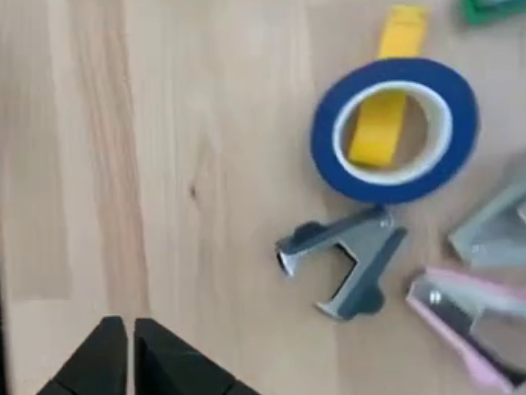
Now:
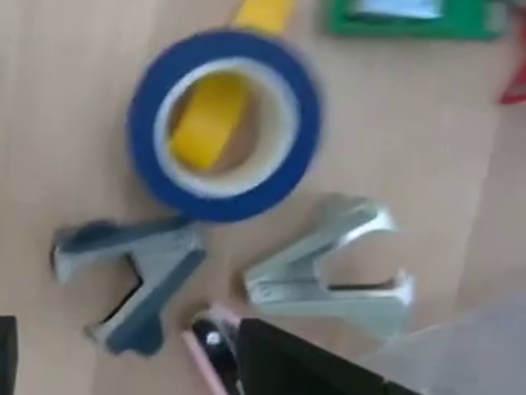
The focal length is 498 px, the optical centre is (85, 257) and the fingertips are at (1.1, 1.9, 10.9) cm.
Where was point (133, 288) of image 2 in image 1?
[351, 269]
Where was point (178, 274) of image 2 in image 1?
[386, 250]
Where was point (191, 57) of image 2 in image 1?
[349, 90]
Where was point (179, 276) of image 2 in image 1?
[388, 251]
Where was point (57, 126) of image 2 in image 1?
[258, 168]
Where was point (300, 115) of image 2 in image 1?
[451, 105]
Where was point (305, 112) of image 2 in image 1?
[457, 101]
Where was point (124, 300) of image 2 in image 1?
[345, 279]
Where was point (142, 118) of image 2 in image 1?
[322, 144]
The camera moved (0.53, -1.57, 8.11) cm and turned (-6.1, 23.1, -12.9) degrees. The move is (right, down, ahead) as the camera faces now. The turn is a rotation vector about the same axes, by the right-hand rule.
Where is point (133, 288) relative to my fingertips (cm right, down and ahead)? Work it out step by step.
In image 1: (351, 269)
Lens distortion: small
Without the rotation = (351, 269) rotated by (6.1, -23.1, 12.9) degrees = (127, 249)
Parallax in y = 249 − 288 = -39 px
Pixels from centre = 249 − 257 = -8 px
Depth = (focal length × move down − pixels from centre × move ahead) / parallax = (498 × (-1.57) − (-8) × 8.11) / (-39) = (-781.86 − (-64.88)) / (-39) = -716.98 / (-39) = 18.4 cm
Right of the camera = (x − centre x) × depth / focal length = (133 − 85) × 18.4 / 498 = 1.8 cm
Down from the camera = (y − centre y) × depth / focal length = (288 − 257) × 18.4 / 498 = 1.1 cm
From the fingertips = (right, down, depth) − fingertips = (1.8, 1.1, 18.4) − (1.1, 1.9, 10.9) = (0.7, -0.8, 7.5) cm
Would closing now pinch that exact spot? no
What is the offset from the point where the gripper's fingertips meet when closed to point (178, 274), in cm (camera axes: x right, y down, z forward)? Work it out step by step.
In image 1: (386, 250)
Lens distortion: small
Without the rotation = (386, 250) rotated by (6.1, -23.1, 12.9) degrees = (157, 239)
Parallax in y = 239 − 274 = -35 px
Pixels from centre = 239 − 257 = -18 px
Depth = (focal length × move down − pixels from centre × move ahead) / parallax = (498 × (-1.57) − (-18) × 8.11) / (-35) = (-781.86 − (-145.98)) / (-35) = -635.88 / (-35) = 18.2 cm
Right of the camera = (x − centre x) × depth / focal length = (178 − 85) × 18.2 / 498 = 3.4 cm
Down from the camera = (y − centre y) × depth / focal length = (274 − 257) × 18.2 / 498 = 0.6 cm
From the fingertips = (right, down, depth) − fingertips = (3.4, 0.6, 18.2) − (1.1, 1.9, 10.9) = (2.3, -1.3, 7.3) cm
Would closing now pinch that exact spot? no
